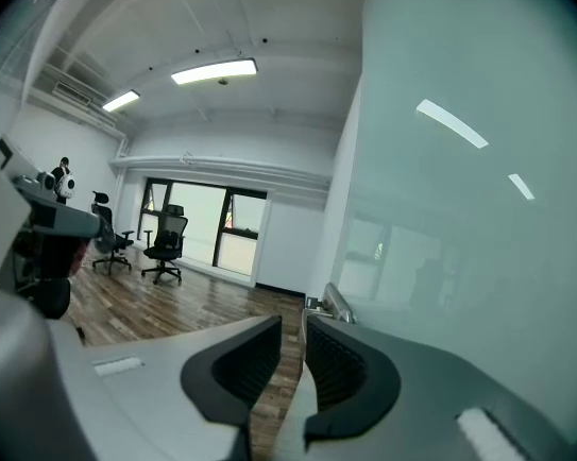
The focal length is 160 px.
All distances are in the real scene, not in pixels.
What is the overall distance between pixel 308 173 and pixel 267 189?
846mm

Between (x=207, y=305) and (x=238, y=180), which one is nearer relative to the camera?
(x=207, y=305)

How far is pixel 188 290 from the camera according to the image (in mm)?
1963

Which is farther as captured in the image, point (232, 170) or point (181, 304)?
point (232, 170)

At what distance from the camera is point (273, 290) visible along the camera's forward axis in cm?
268.4

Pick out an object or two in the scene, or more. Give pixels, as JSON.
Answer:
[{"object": "door", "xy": [481, 204]}, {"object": "handle", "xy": [335, 302]}]

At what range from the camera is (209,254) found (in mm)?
3040

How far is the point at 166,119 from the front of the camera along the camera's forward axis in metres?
2.84

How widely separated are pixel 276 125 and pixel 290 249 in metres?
2.18

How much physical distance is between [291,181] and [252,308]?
2041 millimetres

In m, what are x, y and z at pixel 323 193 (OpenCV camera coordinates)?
(0.583, -0.615, 2.611)

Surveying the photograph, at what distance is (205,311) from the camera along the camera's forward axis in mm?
1615

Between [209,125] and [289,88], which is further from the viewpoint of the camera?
[209,125]

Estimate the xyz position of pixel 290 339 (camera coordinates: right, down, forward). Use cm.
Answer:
(1.7, 113.9, 147.6)

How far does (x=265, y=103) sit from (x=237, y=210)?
6.589 ft

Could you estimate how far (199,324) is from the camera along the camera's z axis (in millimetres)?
1359

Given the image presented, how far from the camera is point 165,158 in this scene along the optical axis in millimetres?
2359

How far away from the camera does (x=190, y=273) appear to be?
2.56 metres
